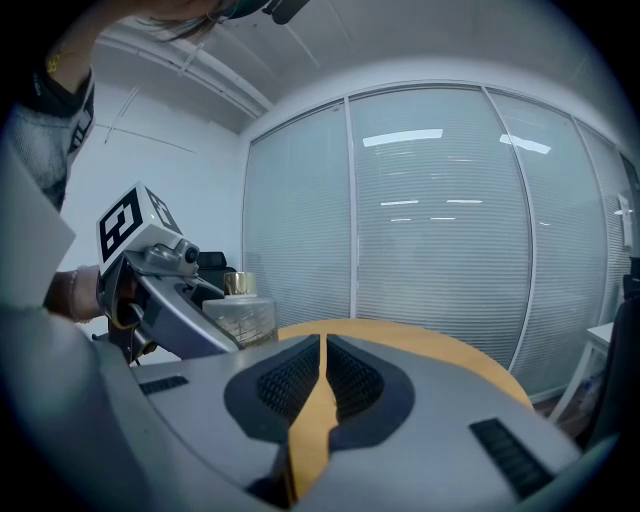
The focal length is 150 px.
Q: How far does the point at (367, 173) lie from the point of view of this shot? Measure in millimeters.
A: About 843 mm from the camera.
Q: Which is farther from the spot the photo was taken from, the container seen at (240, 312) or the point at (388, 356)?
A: The container seen at (240, 312) is farther.
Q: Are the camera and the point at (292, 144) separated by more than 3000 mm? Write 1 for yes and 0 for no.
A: 0
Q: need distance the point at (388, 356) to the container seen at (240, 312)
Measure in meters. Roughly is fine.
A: I'd say 0.10 m.
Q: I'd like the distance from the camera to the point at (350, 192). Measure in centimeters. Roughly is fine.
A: Looks like 89 cm.
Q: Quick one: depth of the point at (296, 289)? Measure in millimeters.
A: Roughly 1086 mm from the viewpoint.
